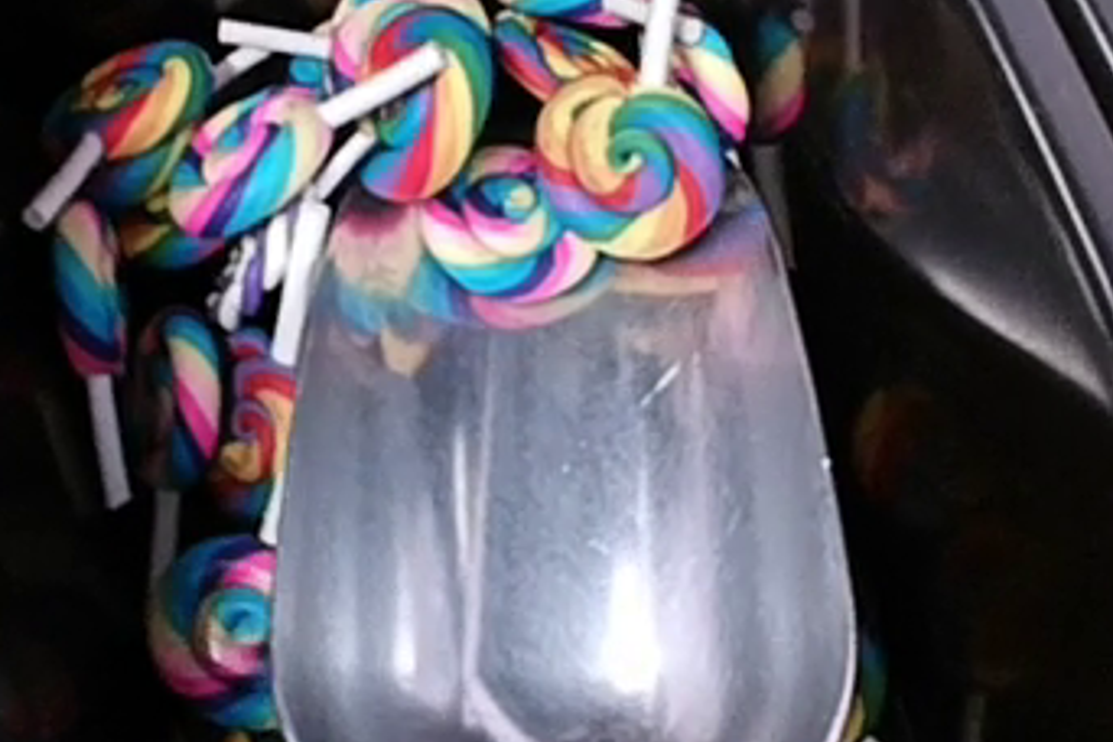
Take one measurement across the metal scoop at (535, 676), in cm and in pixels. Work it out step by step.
Real size ≈ 5.6 cm
Edges: (274, 688), (850, 663)
Apparent size = sqrt((850 - 274)^2 + (688 - 663)^2) = 577 px
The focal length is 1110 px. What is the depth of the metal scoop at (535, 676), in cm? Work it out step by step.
Distance = focal length * real size / apparent size = 1110 * 5.6 / 577 = 10.8 cm
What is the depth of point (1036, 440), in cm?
10.3
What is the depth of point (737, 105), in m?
0.145
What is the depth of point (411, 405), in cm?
12.4
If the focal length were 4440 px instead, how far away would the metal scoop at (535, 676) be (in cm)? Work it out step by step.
Distance = focal length * real size / apparent size = 4440 * 5.6 / 577 = 43.1 cm
